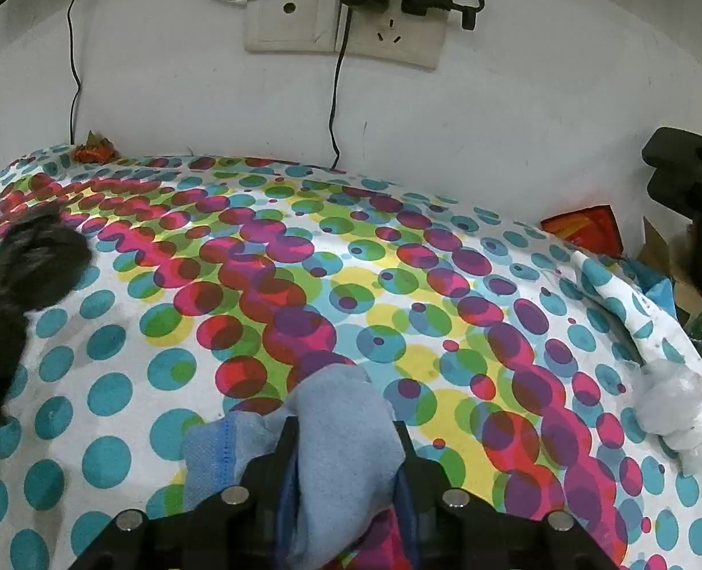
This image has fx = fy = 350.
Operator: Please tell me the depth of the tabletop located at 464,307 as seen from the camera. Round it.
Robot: 20cm
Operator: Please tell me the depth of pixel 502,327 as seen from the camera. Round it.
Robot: 19cm
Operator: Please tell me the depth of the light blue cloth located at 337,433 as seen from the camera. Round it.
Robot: 9cm
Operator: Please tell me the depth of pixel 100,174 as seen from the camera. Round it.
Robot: 31cm
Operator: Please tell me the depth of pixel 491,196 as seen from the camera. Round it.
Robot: 31cm
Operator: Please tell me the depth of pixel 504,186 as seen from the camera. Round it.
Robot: 30cm
